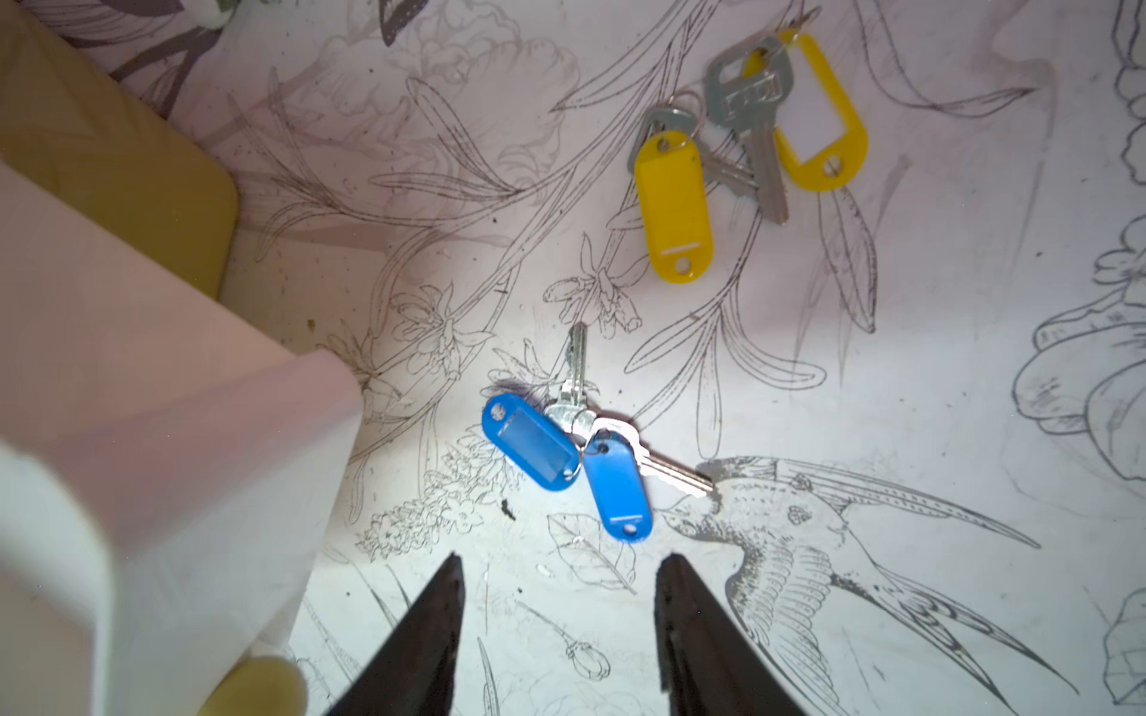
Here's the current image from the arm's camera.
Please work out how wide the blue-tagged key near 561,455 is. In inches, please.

0.9 inches

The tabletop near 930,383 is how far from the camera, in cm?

13.5 centimetres

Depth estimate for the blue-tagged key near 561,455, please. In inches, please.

6.8 inches

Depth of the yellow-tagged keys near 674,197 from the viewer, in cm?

14.1 centimetres

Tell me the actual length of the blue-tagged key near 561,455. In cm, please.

4.9 centimetres

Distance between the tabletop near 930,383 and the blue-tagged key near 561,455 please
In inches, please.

5.3 inches

